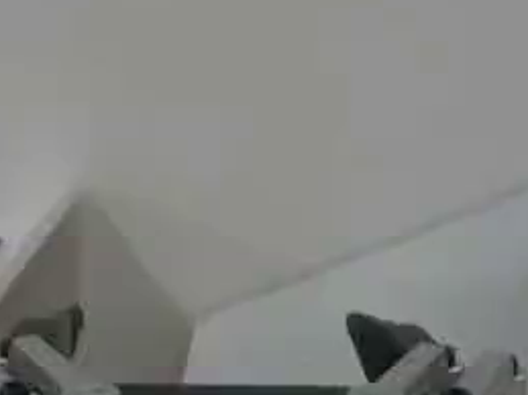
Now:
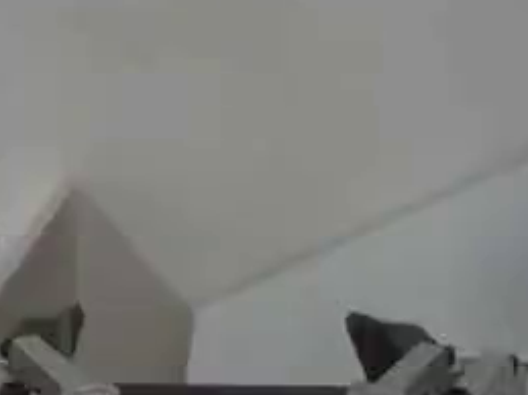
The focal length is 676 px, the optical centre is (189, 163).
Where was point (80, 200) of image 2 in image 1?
[87, 206]
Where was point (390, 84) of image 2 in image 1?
[399, 109]
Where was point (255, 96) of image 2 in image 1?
[265, 115]
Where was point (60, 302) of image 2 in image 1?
[61, 303]
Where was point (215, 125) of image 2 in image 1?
[223, 141]
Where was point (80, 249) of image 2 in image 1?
[85, 255]
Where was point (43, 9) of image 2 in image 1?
[61, 19]
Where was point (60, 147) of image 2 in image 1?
[70, 155]
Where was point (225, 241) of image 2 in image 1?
[228, 255]
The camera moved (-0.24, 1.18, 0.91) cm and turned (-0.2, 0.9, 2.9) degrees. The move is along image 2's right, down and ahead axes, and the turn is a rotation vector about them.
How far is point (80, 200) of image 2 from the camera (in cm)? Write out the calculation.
Same point in image 1: (87, 206)
Lens distortion: small
Corrected for the turn = (87, 206) rotated by (0.2, -0.9, -2.9) degrees = (78, 209)
Disparity in y = 209 − 200 = 9 px, too small to triangulate
Depth ≈ 73.1 cm
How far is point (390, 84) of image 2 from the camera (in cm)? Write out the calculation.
Same point in image 1: (399, 109)
Lens distortion: small
Corrected for the turn = (399, 109) rotated by (0.2, -0.9, -2.9) degrees = (384, 97)
Disparity in y = 97 − 84 = 13 px
Pixels from centre = 97 − 163 = -66 px
Depth = (focal length × move down − pixels from centre × move ahead) / disparity = (676 × 1.18 − (-66) × 0.91) / 13 = (797.68 − (-60.06)) / 13 = 857.74 / 13 = 66.0 cm
